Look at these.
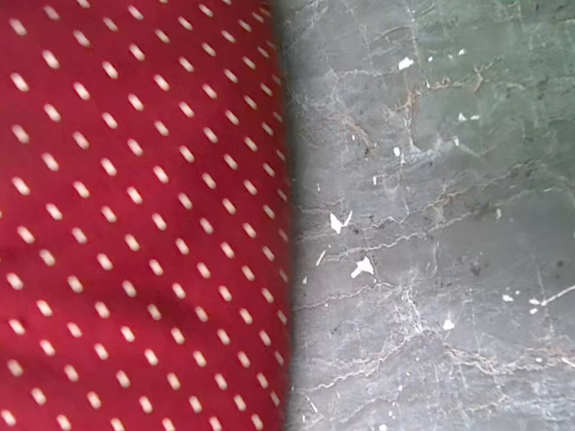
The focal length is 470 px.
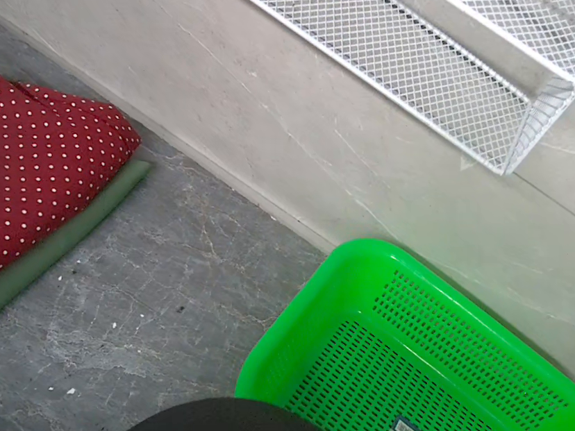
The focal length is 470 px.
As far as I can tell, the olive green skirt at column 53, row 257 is 51.1 cm from the camera.
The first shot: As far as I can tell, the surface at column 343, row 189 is 22.1 cm from the camera.
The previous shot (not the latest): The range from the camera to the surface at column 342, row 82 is 22.9 cm.
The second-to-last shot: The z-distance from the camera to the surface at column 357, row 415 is 20.0 cm.
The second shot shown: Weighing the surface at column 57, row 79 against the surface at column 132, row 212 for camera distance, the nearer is the surface at column 132, row 212.
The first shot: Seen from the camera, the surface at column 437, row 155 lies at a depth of 19.9 cm.
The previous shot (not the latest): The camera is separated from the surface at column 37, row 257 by 18.7 cm.
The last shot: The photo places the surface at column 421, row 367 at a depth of 52.7 cm.
